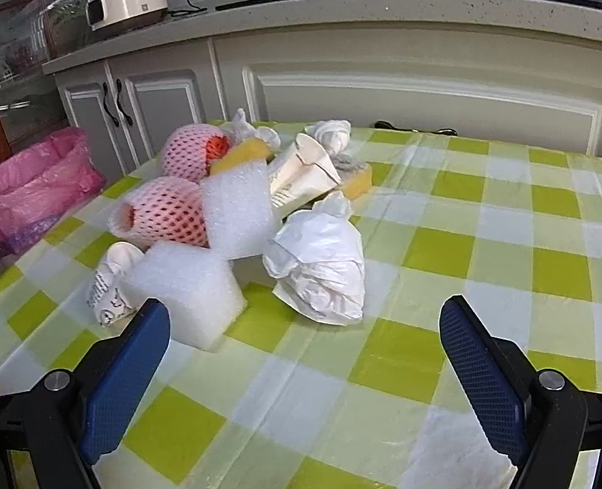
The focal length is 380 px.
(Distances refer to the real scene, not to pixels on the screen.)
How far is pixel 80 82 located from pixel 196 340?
3.275ft

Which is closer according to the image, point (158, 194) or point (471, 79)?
point (158, 194)

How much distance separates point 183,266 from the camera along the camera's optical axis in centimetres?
25.1

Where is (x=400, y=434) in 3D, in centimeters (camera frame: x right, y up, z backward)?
(5.7, -11.3, -19.6)

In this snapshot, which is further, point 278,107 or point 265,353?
point 278,107

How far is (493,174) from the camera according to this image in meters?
0.392

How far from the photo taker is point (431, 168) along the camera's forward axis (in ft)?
1.382

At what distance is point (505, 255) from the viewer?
291mm

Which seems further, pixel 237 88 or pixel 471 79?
pixel 237 88

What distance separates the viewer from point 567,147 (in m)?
0.418

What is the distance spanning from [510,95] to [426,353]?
0.384 meters

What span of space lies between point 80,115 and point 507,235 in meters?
1.183

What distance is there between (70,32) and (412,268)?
1.516 meters

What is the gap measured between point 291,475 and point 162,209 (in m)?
0.229

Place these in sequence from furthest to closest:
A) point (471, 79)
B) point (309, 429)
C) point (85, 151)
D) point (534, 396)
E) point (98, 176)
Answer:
1. point (98, 176)
2. point (85, 151)
3. point (471, 79)
4. point (309, 429)
5. point (534, 396)

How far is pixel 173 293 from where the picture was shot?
0.778ft

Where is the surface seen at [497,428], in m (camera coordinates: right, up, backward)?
(0.048, -0.047, -0.077)

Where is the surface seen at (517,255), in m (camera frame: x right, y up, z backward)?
(0.186, -0.014, -0.287)

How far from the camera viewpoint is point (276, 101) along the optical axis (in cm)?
62.4

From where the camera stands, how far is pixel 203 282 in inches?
9.56

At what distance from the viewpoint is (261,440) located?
8.15 inches

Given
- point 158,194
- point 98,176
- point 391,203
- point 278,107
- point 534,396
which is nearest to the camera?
point 534,396

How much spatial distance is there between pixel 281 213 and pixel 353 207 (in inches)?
2.98
